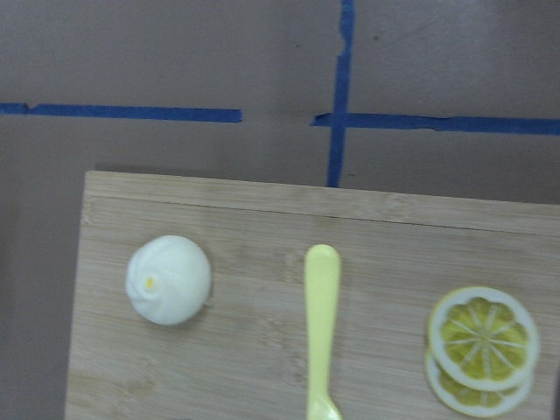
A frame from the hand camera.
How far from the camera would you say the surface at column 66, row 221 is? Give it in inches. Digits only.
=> 12.9
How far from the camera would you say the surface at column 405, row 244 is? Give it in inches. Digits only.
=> 10.0
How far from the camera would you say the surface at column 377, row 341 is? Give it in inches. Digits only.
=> 10.0
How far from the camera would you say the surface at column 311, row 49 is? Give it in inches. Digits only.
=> 11.4
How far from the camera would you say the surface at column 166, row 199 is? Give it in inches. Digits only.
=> 11.5
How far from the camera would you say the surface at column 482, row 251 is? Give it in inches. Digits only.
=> 9.5
